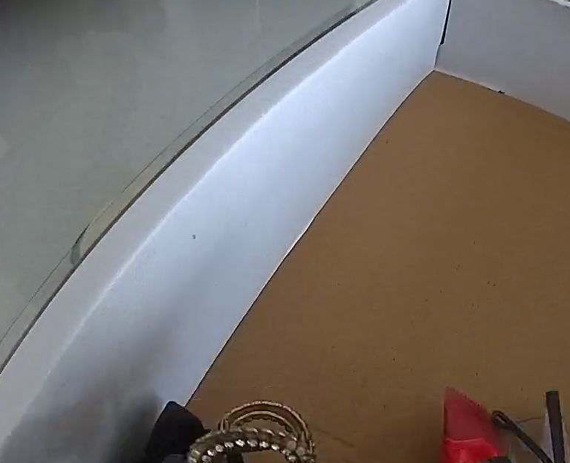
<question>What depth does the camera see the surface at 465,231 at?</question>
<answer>I'd say 0.246 m.</answer>
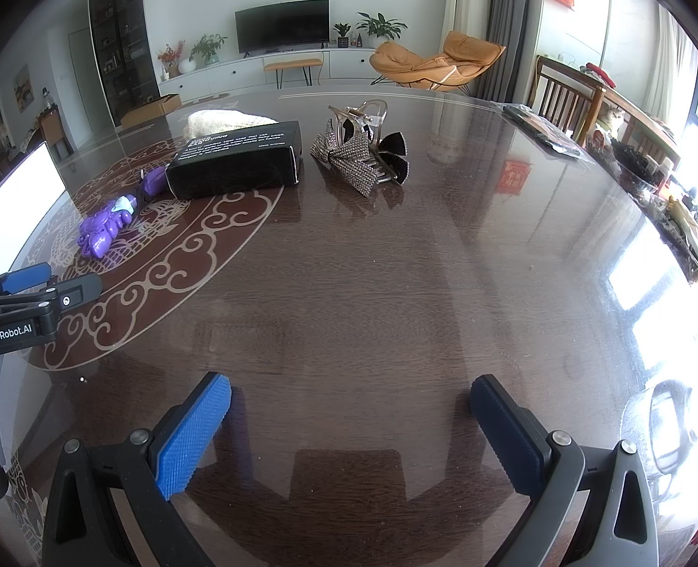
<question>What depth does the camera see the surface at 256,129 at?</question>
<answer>I'd say 0.202 m.</answer>
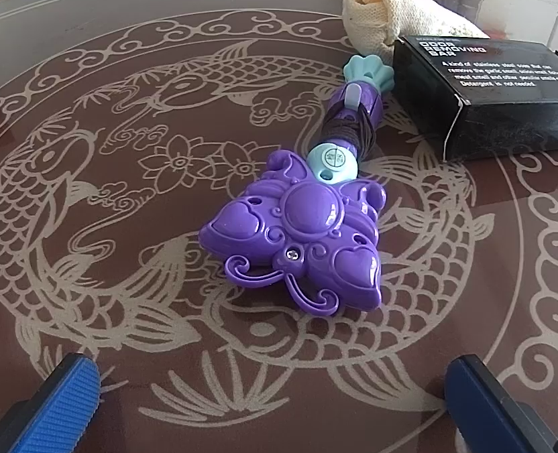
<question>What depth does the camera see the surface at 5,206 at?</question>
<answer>I'd say 0.154 m.</answer>
